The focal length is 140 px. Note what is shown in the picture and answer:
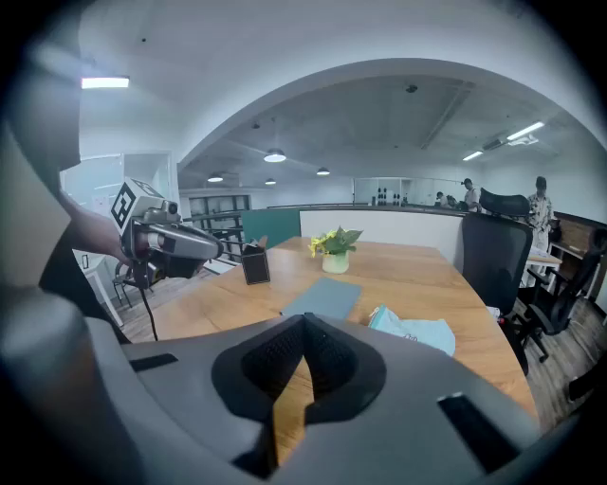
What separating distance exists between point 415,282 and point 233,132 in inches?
172.30

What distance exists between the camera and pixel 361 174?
15.868ft

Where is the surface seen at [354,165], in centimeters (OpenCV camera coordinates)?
(182.6, -290.8, 480.2)

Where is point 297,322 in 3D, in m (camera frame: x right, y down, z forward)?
(-0.006, 0.058, 0.097)

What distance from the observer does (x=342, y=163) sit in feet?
16.033

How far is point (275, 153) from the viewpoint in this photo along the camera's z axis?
117.51 inches

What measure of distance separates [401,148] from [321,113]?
3.244m

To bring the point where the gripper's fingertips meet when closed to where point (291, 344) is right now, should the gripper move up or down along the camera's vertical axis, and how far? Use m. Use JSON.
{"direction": "down", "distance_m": 0.018}

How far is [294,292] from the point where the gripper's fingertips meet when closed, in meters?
0.360

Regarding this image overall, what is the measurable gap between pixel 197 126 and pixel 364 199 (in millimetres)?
5747

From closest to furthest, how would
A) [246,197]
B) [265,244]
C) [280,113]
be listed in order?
[265,244], [280,113], [246,197]

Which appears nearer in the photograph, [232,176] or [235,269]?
[235,269]

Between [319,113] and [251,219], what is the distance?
3163 mm

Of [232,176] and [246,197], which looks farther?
[246,197]

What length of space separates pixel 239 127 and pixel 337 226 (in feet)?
12.025

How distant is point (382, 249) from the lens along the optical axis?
758mm

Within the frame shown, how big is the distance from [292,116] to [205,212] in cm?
401.7

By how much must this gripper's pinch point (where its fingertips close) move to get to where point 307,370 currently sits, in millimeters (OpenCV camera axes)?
(12, 178, 103)

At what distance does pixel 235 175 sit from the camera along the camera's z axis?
4.597 m

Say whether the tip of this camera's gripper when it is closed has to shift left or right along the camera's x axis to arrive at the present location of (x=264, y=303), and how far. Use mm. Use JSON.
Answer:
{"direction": "left", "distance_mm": 114}

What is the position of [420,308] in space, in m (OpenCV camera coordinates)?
(0.320, 0.180, 0.314)

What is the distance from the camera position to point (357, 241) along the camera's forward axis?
36.58 inches

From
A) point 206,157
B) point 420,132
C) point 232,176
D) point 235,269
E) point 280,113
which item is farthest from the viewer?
point 232,176

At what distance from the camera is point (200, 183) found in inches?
155.94

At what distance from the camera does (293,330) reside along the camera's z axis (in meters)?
0.092

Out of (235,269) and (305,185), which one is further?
(305,185)

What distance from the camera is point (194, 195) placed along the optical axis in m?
3.949
